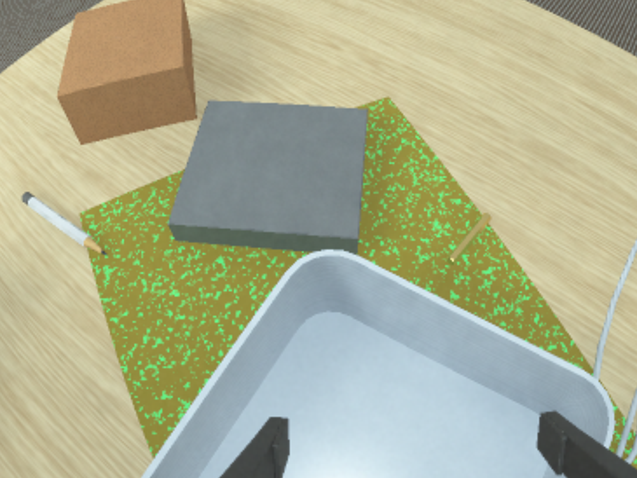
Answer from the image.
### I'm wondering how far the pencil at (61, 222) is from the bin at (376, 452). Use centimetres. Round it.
24 centimetres

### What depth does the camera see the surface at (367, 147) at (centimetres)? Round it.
36 centimetres

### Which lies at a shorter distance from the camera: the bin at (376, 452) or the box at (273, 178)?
The bin

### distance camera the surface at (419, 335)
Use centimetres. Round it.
26 centimetres

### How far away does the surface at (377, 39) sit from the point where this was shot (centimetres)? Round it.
42 centimetres

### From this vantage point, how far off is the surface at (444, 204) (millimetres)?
330 millimetres

